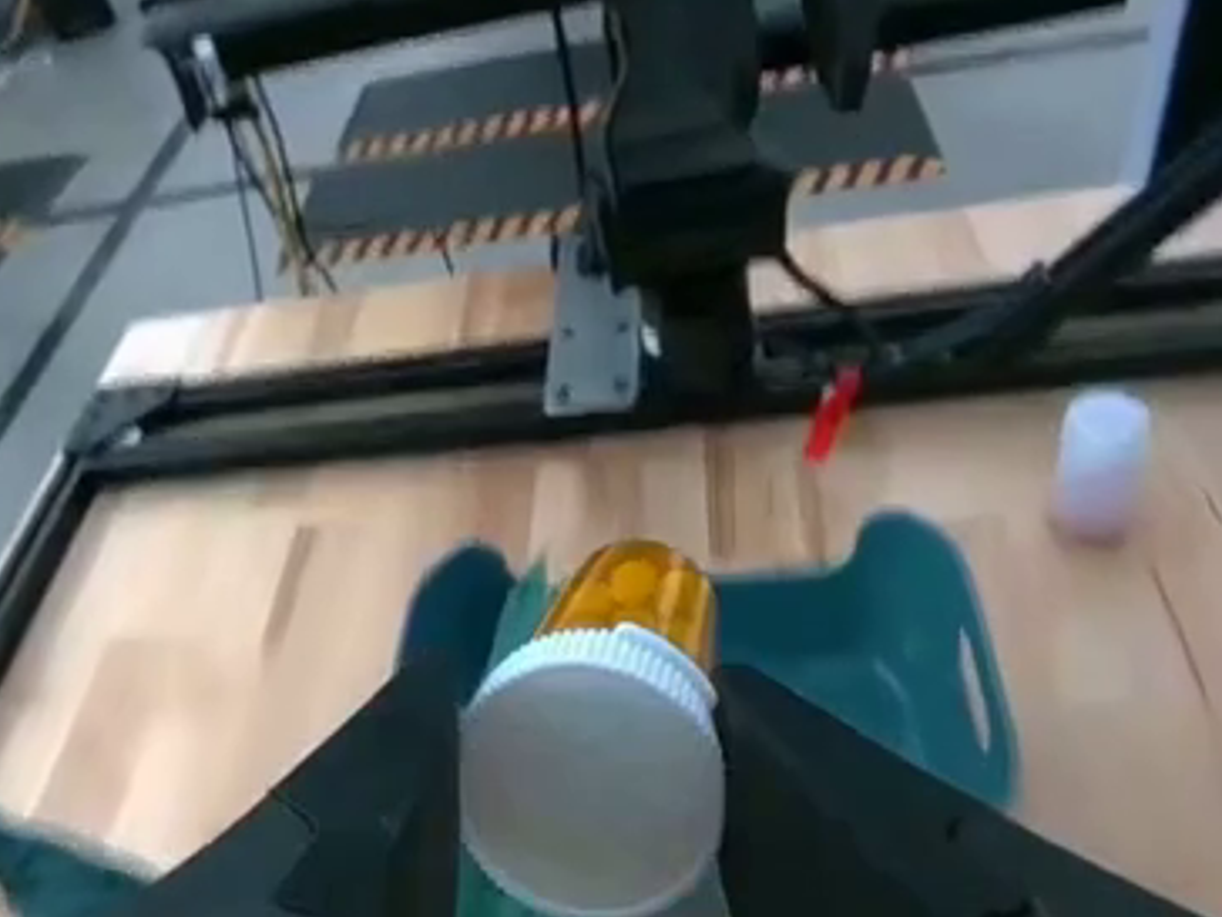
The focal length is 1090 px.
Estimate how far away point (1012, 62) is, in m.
2.460
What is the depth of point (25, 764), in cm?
50.7
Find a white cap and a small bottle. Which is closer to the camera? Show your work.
White cap: at (589, 740), depth ≈ 9.7 cm
Small bottle: at (1102, 458), depth ≈ 43.6 cm
Comparison: 9.7 < 43.6
Answer: white cap
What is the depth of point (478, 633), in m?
0.447
